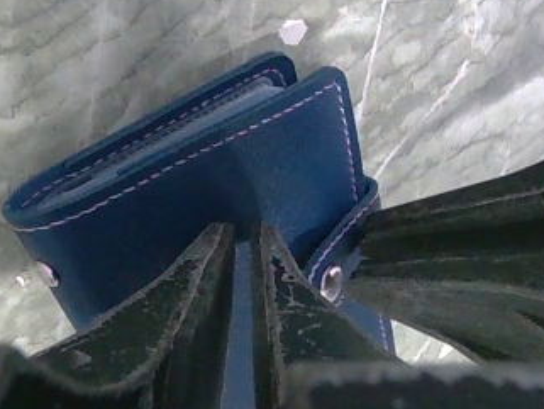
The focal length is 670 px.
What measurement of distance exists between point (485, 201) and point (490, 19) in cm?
7.3

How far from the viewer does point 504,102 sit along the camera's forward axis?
216mm

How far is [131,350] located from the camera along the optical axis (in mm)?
79

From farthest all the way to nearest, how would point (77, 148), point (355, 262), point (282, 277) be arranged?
point (355, 262), point (77, 148), point (282, 277)

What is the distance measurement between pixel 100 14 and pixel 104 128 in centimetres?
2.5

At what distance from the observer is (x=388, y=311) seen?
6.40 inches

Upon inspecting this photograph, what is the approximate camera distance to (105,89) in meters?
0.137

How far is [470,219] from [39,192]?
0.094 m

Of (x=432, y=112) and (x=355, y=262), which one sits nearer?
(x=355, y=262)

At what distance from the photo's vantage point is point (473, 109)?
0.208 metres

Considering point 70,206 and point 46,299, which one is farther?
point 46,299

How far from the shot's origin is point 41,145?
0.444ft

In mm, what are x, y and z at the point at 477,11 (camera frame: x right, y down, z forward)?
(59, -56, 189)

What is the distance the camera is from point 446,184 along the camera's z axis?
21.8cm

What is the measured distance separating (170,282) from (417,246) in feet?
0.257

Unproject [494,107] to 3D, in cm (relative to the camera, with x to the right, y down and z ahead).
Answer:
(7.2, -3.1, 21.4)

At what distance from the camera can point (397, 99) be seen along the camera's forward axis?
187mm

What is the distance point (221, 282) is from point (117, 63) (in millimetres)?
57

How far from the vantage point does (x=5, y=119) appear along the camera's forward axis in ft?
0.423

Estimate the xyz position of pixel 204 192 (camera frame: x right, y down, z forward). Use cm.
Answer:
(-1.4, -0.3, 14.2)

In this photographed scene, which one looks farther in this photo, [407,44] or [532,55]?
[532,55]

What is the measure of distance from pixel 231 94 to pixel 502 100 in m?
0.107

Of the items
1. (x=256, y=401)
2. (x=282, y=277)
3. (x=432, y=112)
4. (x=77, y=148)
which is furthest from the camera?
(x=432, y=112)
